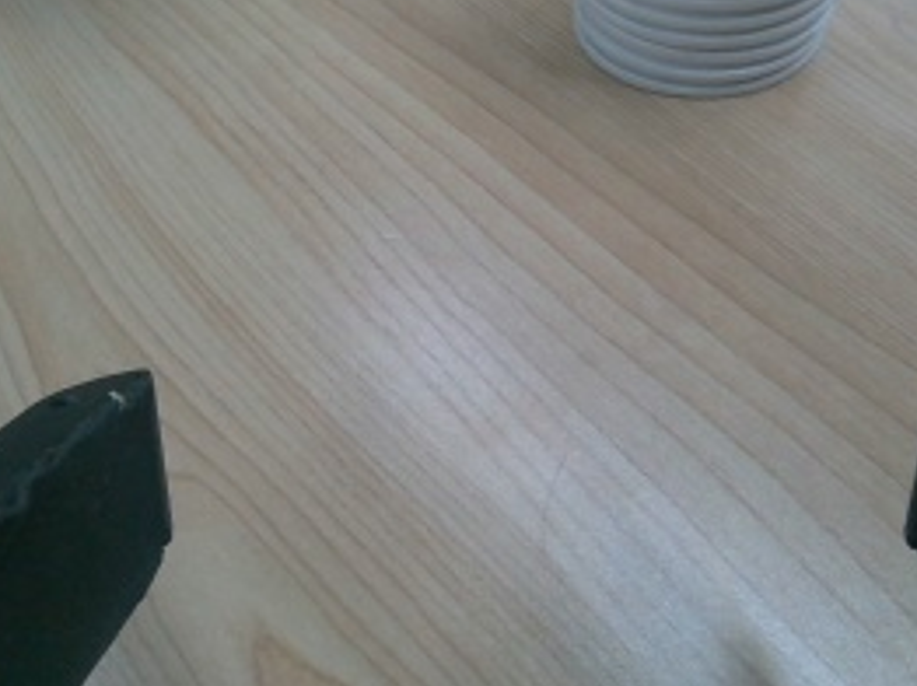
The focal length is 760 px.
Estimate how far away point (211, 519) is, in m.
0.151
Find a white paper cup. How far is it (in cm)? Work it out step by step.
Location: (701, 8)
Opposite edges: (575, 14), (827, 14)
Size in pixels = 827 - 575 = 252 px
Actual size: about 6.6 cm
Depth = focal length * actual size / size in pixels = 760 * 6.6 / 252 = 19.9 cm
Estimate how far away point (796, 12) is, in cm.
19.1
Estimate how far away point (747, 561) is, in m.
0.137
